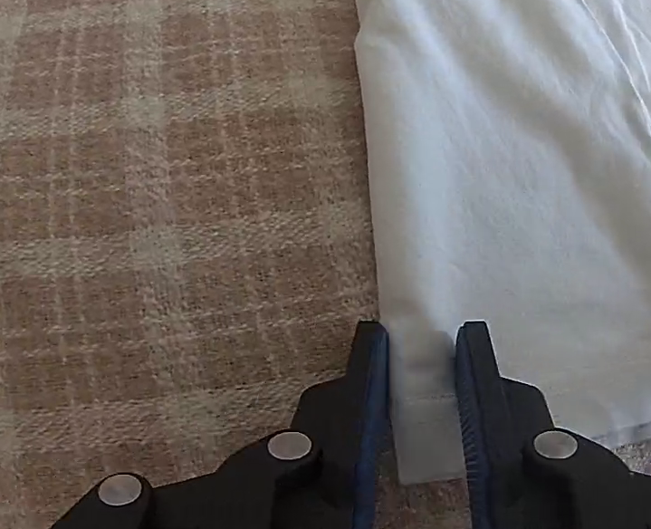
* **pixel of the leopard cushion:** leopard cushion not visible
* **the point at (x=426, y=52)–the white shirt near (x=550, y=28) distance (centimeters):** 5
* **plaid bed cover position in the image:** (x=25, y=65)
* **depth reading for the point at (x=426, y=15) (centimeters):** 16
